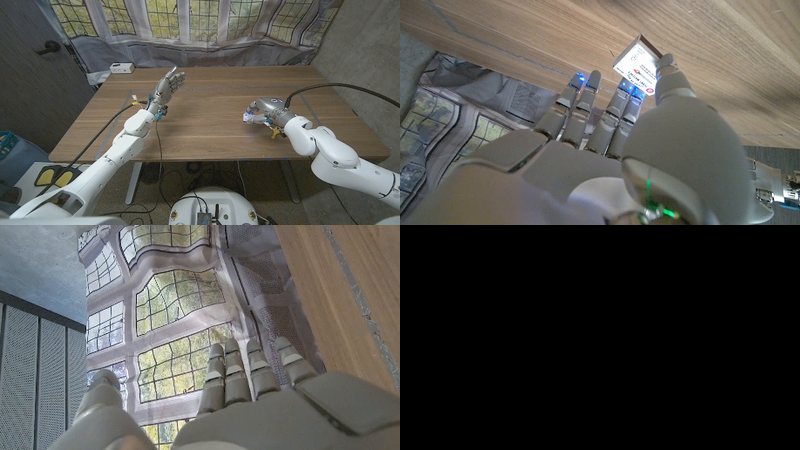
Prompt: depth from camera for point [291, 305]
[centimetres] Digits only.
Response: 57.3

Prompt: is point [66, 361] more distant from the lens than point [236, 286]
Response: Yes

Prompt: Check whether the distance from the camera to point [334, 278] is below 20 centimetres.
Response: No

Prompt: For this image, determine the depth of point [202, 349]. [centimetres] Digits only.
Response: 56.3

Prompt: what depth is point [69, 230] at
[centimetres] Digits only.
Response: 102.2

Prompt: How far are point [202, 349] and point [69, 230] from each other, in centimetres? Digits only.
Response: 93.9

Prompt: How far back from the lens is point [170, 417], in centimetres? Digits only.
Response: 55.9

